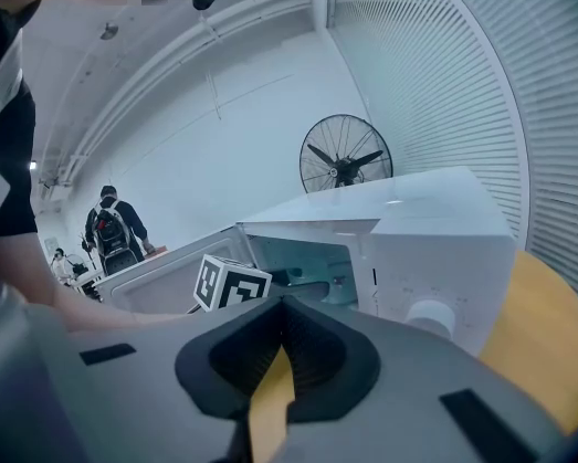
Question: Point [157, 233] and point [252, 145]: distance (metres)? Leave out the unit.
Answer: 1.79

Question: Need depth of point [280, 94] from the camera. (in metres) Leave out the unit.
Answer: 1.29

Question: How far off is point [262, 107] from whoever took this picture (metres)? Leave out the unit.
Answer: 1.35

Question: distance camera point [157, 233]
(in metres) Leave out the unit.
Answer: 1.96

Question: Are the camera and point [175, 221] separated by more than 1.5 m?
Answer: yes

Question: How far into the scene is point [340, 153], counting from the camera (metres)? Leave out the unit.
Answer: 1.04

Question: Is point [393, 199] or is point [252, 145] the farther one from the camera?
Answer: point [252, 145]

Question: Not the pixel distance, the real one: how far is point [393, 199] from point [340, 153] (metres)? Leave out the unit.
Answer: 1.03

